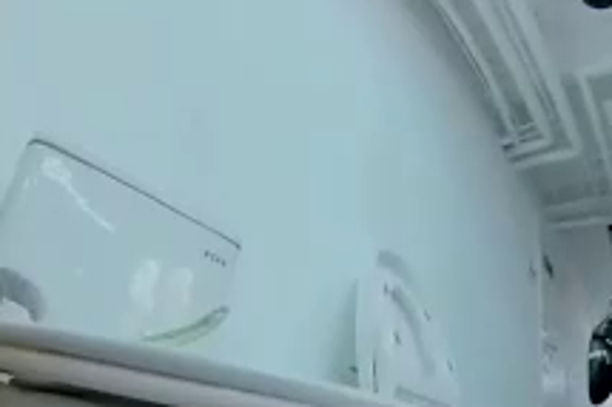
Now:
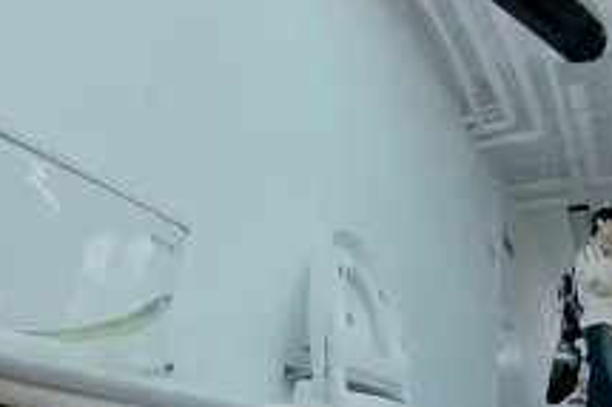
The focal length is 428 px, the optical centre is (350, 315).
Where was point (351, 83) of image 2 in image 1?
[390, 107]
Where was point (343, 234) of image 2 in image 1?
[387, 255]
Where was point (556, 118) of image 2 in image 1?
[593, 135]
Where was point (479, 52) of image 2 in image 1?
[513, 71]
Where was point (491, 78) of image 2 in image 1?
[526, 97]
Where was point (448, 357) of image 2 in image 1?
[492, 379]
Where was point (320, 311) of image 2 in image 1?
[367, 331]
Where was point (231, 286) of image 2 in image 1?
[279, 305]
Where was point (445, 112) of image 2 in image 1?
[482, 134]
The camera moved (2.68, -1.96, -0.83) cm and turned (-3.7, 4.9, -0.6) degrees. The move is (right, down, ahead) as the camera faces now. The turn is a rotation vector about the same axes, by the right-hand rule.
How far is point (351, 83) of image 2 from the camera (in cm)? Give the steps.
Same point in image 1: (390, 107)
Lens distortion: too large to triangulate
Estimated depth ~ 154.5 cm
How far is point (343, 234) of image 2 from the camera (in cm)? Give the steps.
Same point in image 1: (387, 255)
Lens distortion: small
Corrected for the turn = (387, 255) rotated by (3.7, -4.9, 0.6) degrees = (351, 227)
Shift in x = 351 - 343 = 8 px, too small to triangulate
Estimated depth ~ 131.1 cm
